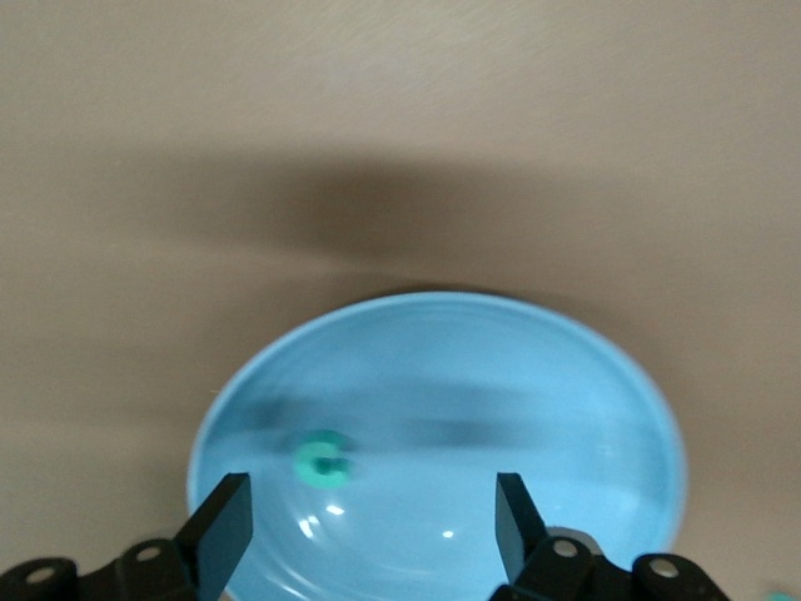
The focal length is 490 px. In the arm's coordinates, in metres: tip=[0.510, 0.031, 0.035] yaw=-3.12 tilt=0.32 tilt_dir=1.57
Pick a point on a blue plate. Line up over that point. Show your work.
Blue plate: at (373, 422)
Going straight down, the gripper lands at: (379, 413)
Gap right in the picture: about -0.003 m
Gap up in the picture: about -0.004 m
Picture right, in the arm's axes = (cos(yaw), sin(yaw)) = (cos(-3.12), sin(-3.12)) = (-1.000, -0.022)
Picture up, in the arm's axes = (-sin(yaw), cos(yaw)) = (0.022, -1.000)
Move = gap right * picture right + gap up * picture up = -0.003 * (-1.000, -0.022) + (-0.004) * (0.022, -1.000) = (0.003, 0.004) m
Goal = tip + move = (0.510, 0.031) + (0.003, 0.004) = (0.513, 0.035) m
Distance to move = sqrt(0.003^2 + 0.004^2) = 0.005 m
Lined up to begin with (within 0.02 m)? 0.005 < 0.02, so yes
